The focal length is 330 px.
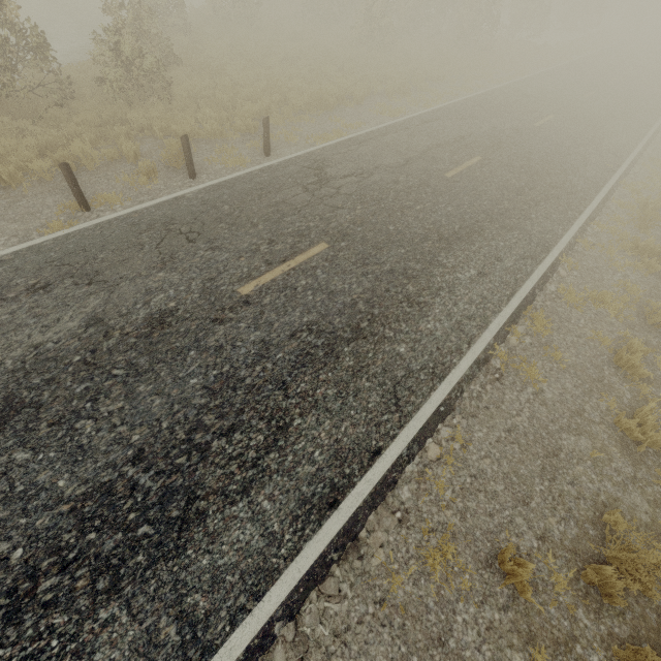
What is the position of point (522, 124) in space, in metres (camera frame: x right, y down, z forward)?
(7.79, -8.38, 13.45)

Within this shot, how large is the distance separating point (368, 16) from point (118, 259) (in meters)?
20.6

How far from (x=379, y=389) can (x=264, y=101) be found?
11.4 meters

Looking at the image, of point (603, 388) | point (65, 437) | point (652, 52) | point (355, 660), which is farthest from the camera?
point (652, 52)

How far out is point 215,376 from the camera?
4.79 metres

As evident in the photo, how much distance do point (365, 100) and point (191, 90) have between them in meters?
6.87

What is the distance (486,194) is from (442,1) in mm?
22838

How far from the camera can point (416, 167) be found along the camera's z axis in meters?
9.84

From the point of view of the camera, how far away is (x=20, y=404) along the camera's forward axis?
4.21m

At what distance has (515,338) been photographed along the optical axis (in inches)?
248

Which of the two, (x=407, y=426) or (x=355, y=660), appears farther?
(x=407, y=426)

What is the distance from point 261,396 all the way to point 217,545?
5.94 ft

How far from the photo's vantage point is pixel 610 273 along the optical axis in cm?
806

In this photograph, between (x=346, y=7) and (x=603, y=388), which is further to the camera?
(x=346, y=7)

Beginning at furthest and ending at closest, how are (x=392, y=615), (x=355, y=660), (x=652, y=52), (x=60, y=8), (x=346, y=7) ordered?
1. (x=652, y=52)
2. (x=346, y=7)
3. (x=60, y=8)
4. (x=392, y=615)
5. (x=355, y=660)

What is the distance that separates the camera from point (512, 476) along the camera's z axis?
4.66 m

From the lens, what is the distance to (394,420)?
15.7 feet

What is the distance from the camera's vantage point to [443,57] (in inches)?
764

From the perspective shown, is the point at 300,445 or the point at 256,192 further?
the point at 256,192

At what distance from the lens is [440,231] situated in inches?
309

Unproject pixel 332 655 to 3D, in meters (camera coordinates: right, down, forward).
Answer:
(0.02, 3.26, 3.32)

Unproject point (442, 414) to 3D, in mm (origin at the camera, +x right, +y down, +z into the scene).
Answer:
(1715, 1288, 5059)

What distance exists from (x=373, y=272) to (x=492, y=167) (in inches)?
274
